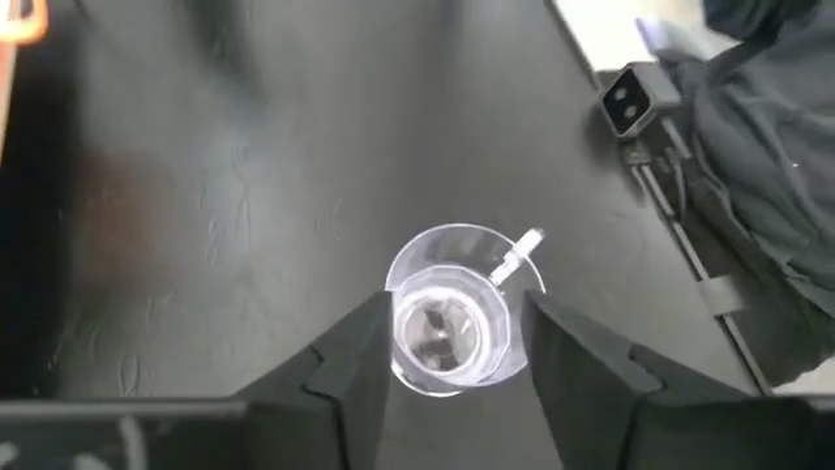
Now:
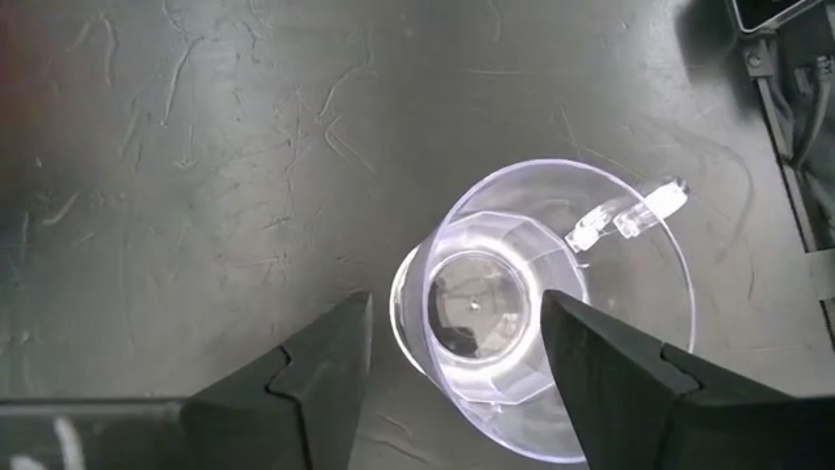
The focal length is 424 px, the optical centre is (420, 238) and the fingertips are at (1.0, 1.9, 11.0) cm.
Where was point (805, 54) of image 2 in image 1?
[658, 147]
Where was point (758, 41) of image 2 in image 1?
[634, 141]
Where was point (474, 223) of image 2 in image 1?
[431, 276]
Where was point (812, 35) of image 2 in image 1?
[660, 135]
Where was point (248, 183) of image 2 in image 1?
[286, 266]
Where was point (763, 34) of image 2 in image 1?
[632, 137]
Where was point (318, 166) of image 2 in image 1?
[331, 251]
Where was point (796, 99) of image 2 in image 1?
[663, 177]
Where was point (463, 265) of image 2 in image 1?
[434, 309]
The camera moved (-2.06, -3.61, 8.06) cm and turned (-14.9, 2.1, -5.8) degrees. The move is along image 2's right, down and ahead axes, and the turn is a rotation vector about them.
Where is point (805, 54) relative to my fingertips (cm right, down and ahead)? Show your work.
Same point in image 1: (658, 147)
Lens distortion: small
With the camera's turn undone = (658, 147) rotated by (14.9, -2.1, 5.8) degrees = (672, 52)
Parallax in x = 672 - 805 = -133 px
Pixels from centre = 672 - 420 = 252 px
Depth = (focal length * move right - pixels from centre * move ahead) / parallax = (424 * (-2.06) - 252 * 8.06) / (-133) = (-873.44 - 2031.12) / (-133) = -2904.56 / (-133) = 21.8 cm
Right of the camera: about 20.0 cm
Down from the camera: about -9.6 cm
From the fingertips = (right, down, depth) - fingertips = (20.0, -9.6, 21.8) - (1.0, 1.9, 11.0) = (19.0, -11.5, 10.8) cm
Between the fingers? no
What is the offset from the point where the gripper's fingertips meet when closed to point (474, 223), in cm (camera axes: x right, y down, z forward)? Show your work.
Same point in image 1: (431, 276)
Lens distortion: small
With the camera's turn undone = (431, 276) rotated by (14.9, -2.1, 5.8) degrees = (417, 165)
Parallax in y = 165 - 223 = -58 px
Pixels from centre = 165 - 238 = -73 px
Depth = (focal length * move down - pixels from centre * move ahead) / parallax = (424 * (-3.61) - (-73) * 8.06) / (-58) = (-1530.64 - (-588.38)) / (-58) = -942.26 / (-58) = 16.2 cm
Right of the camera = (x - centre x) * depth / focal length = (474 - 420) * 16.2 / 424 = 2.1 cm
Down from the camera = (y - centre y) * depth / focal length = (223 - 238) * 16.2 / 424 = -0.6 cm
From the fingertips = (right, down, depth) - fingertips = (2.1, -0.6, 16.2) - (1.0, 1.9, 11.0) = (1.1, -2.5, 5.2) cm
Between the fingers? no
